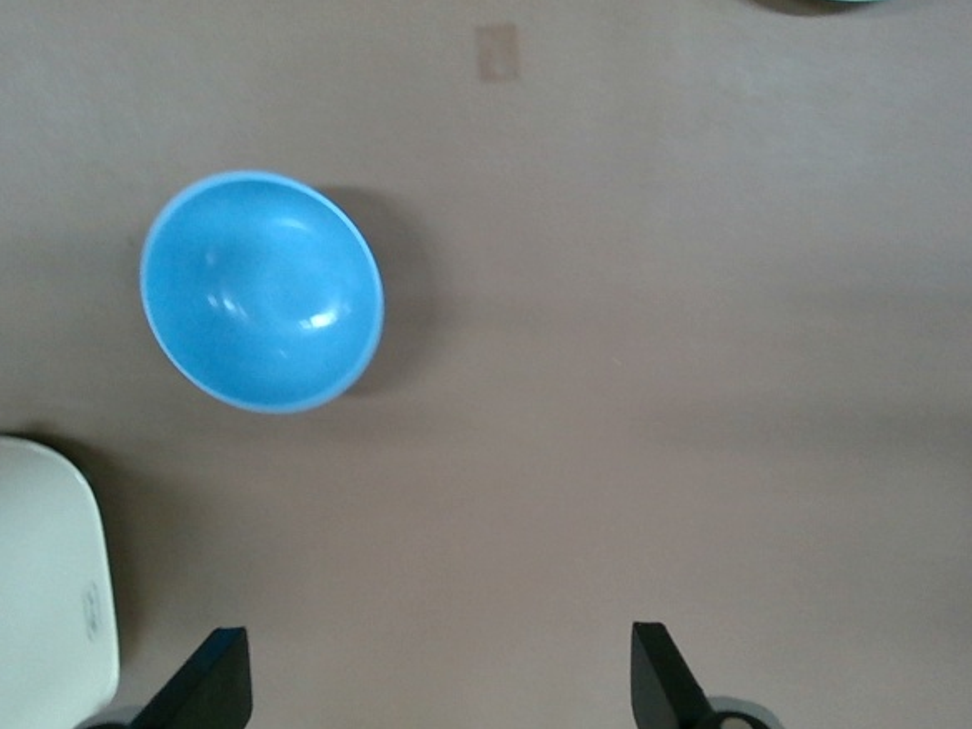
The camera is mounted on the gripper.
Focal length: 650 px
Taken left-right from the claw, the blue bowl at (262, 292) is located 130 millimetres to the left.
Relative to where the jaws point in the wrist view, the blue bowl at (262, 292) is 104 millimetres up.
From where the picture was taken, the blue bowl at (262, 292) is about 405 millimetres away.
